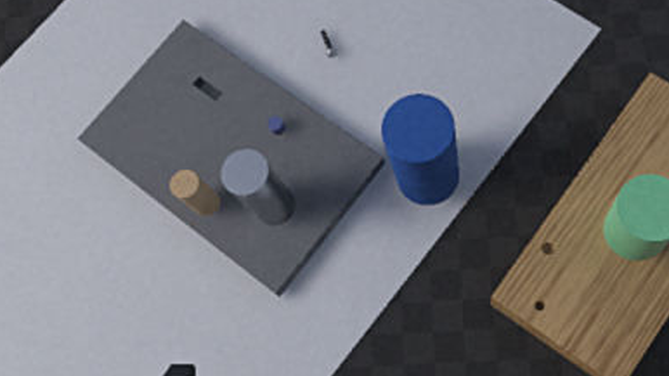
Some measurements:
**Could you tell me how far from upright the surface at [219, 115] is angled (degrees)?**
90

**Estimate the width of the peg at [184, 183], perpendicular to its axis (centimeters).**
1.7

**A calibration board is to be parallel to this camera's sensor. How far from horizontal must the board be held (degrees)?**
20

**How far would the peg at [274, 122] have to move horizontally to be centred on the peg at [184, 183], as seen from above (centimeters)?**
6.4

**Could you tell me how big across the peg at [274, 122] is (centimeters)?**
0.9

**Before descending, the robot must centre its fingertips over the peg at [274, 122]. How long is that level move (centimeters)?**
20.5

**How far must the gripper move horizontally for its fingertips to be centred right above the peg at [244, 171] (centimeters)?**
16.4

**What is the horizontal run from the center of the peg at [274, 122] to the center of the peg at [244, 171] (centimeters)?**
5.1

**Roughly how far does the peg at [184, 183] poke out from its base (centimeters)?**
3.9

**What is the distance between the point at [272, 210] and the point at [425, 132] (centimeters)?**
10.5

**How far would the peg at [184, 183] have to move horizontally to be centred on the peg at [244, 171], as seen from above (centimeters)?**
4.3

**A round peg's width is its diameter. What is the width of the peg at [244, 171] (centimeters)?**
2.6

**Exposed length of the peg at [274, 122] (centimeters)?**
0.9

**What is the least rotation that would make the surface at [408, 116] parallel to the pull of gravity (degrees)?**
90

